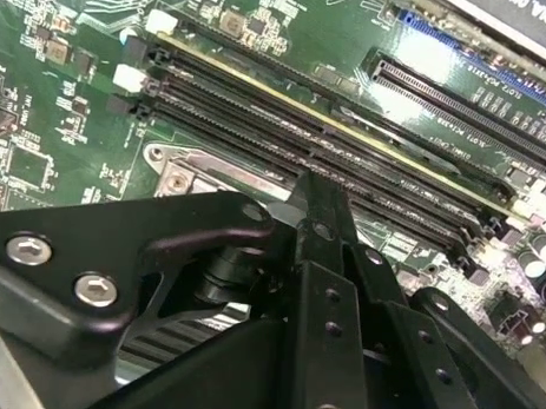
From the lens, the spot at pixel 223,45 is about 6.2 in away.
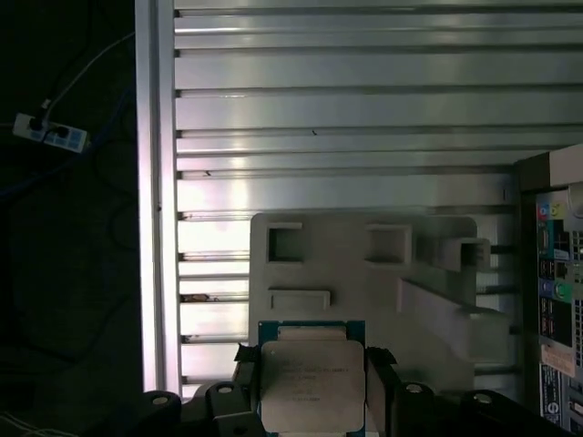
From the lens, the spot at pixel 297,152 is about 13.9 in away.
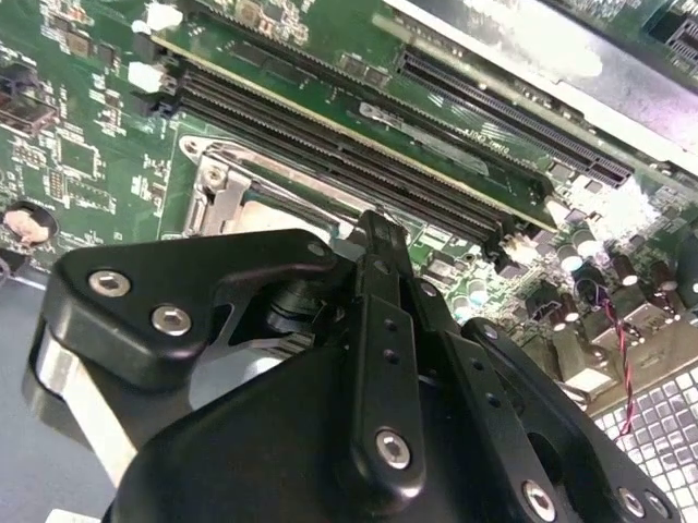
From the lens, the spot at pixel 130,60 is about 6.1 in away.
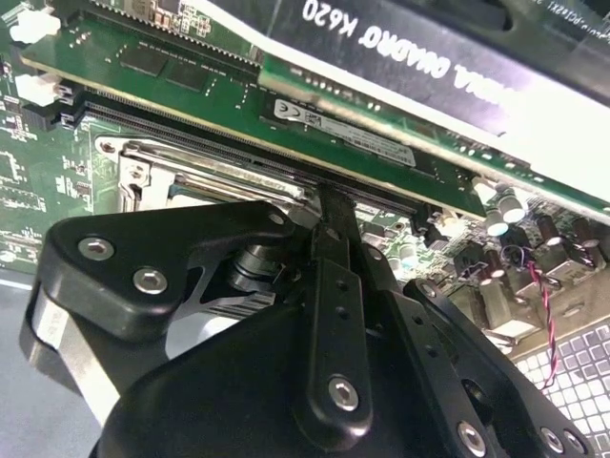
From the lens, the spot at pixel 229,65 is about 4.6 in away.
